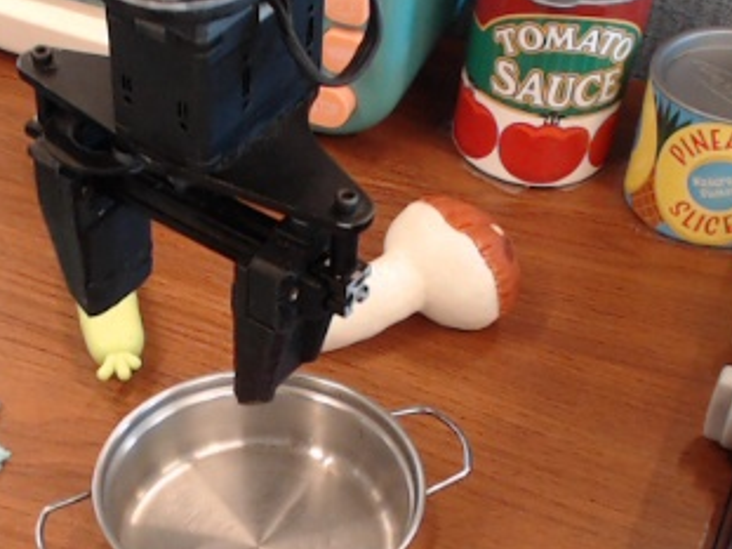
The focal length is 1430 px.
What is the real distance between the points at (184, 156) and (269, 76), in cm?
2.7
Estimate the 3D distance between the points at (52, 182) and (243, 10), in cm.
7.5
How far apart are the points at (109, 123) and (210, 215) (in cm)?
3.2
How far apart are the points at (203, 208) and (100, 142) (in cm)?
3.7
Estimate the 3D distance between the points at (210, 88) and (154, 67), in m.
0.013
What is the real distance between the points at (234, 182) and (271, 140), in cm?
1.8
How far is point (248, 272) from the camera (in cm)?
32.6
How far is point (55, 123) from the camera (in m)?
0.355
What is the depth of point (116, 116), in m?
0.329
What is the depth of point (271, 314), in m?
0.330
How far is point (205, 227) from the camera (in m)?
0.342
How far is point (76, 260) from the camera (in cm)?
37.0
